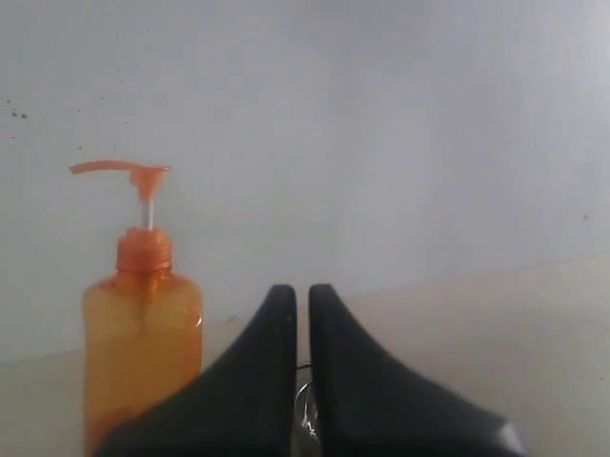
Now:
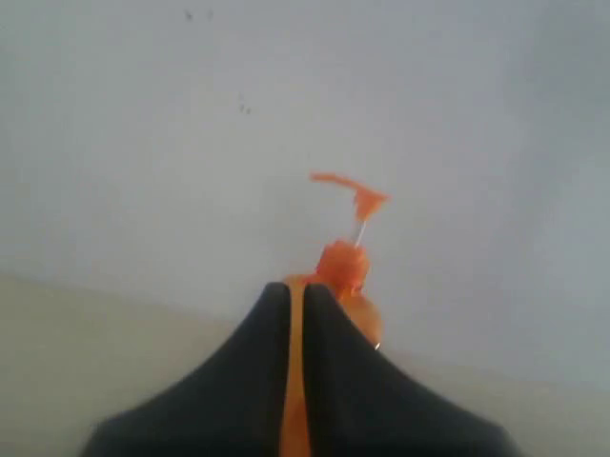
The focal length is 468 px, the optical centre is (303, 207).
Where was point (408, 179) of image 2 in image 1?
[219, 144]
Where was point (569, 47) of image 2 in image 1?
out of view
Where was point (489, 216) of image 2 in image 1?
[305, 160]
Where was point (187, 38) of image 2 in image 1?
out of view
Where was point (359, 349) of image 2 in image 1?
on the gripper
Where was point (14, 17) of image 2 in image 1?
out of view
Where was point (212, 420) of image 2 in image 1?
on the gripper
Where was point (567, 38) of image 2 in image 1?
out of view
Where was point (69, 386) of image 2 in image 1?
out of view
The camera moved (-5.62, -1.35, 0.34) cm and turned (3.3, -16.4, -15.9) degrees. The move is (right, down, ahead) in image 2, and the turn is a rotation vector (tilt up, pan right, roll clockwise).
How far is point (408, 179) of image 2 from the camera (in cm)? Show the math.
In image 1: (219, 144)
Lens distortion: small
Without the rotation = (219, 144) rotated by (-3.3, 16.4, 15.9) degrees = (369, 169)
Parallax in x = 369 - 408 = -39 px
Pixels from centre = 369 - 303 = 66 px
Depth = (focal length × move right - pixels from centre × move ahead) / parallax = (468 × (-5.62) - 66 × 0.34) / (-39) = (-2630.16 - 22.44) / (-39) = -2652.6 / (-39) = 68.0 cm
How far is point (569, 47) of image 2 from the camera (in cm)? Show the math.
In image 1: out of view, so can't triangulate
Estimated depth ≈ 66.4 cm
